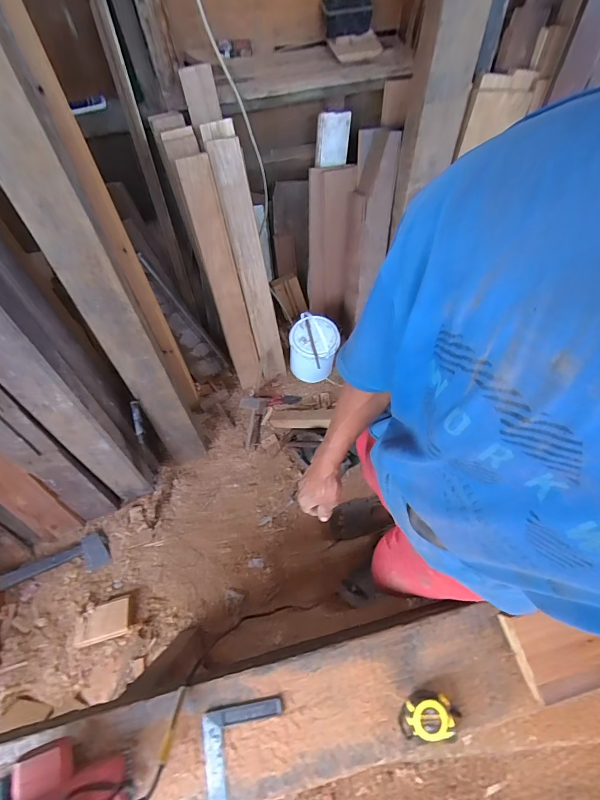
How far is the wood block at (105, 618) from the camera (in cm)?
118.0
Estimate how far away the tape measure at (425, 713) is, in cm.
61.7
